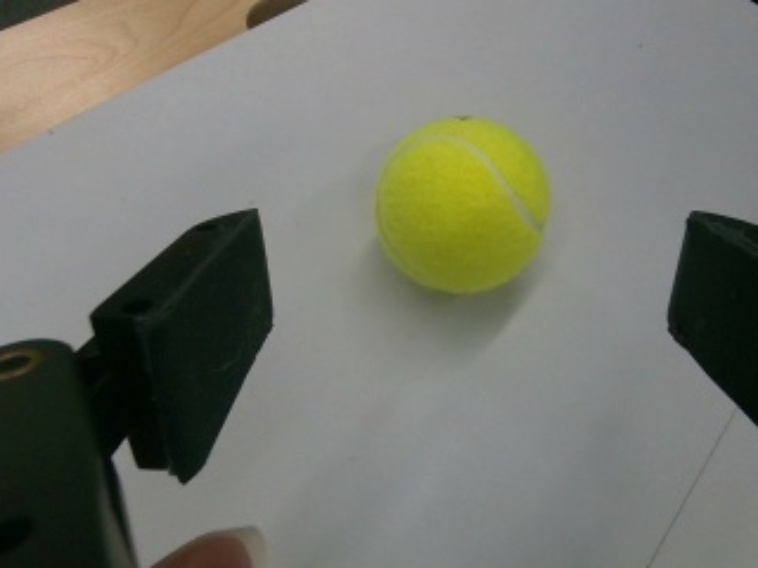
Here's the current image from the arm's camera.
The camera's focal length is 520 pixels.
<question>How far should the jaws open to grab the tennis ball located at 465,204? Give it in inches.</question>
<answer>2.4 inches.</answer>
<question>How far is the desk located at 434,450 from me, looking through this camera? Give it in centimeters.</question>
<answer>18.5 centimeters.</answer>
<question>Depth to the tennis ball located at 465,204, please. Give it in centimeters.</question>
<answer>16.9 centimeters.</answer>
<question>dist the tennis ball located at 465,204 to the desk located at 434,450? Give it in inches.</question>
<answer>3.5 inches.</answer>
